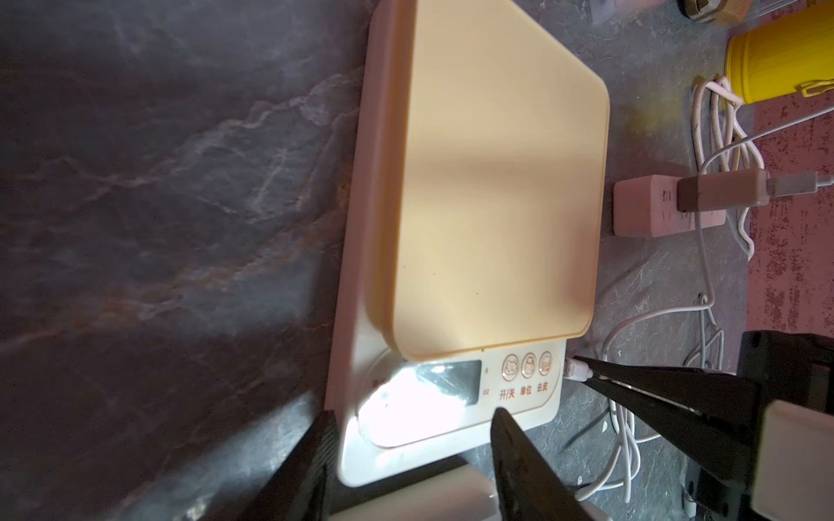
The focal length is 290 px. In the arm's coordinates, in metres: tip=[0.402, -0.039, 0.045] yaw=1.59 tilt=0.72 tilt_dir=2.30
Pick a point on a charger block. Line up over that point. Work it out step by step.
Charger block: pixel (647, 215)
Where the gripper would land: (391, 404)
Gap right in the picture ≈ 0.217 m
Gap up in the picture ≈ 0.077 m
Picture right, in the arm's axes = (cos(yaw), sin(yaw)) = (cos(1.59), sin(1.59)) = (-0.019, 1.000)
Picture up, in the arm's axes = (-sin(yaw), cos(yaw)) = (-1.000, -0.019)
Move = gap right * picture right + gap up * picture up = 0.217 * (-0.019, 1.000) + 0.077 * (-1.000, -0.019) = (-0.081, 0.216) m
New position = tip + move = (0.402, -0.039) + (-0.081, 0.216) = (0.321, 0.177) m
Distance to move = sqrt((-0.081)^2 + 0.216^2) = 0.231 m
Lined up before moving (within 0.02 m)? 0.231 >= 0.02, so no
